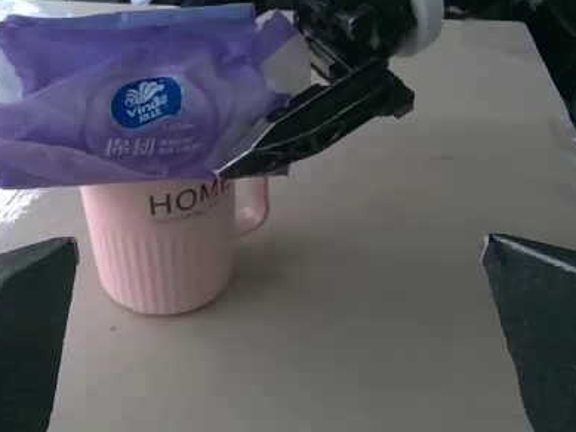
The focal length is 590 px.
Report the depth value at the mug seen at (178, 250). Use cm. Leave out the unit.
Answer:
27.2
For this photo, is the surface at (564, 219) or the surface at (131, 351) closer to the camera?
Answer:
surface at (131, 351)
Between the surface at (573, 312) and the surface at (190, 221), which is nearer the lens?
Answer:
surface at (573, 312)
How far into the scene is the surface at (307, 141), counting from the camera? Use cm. Leave out the unit.
Answer:
24.3
What's the camera's distance to the surface at (560, 389)? Use cm. Leave out the unit.
Answer:
8.3
What's the camera's distance to the surface at (539, 416)? Use cm. Leave out the unit.
Answer:
8.9
I'd like to know the distance between the surface at (131, 351) and the mug seen at (178, 250). Use cm. Leave out the unit.
Answer:
5.4
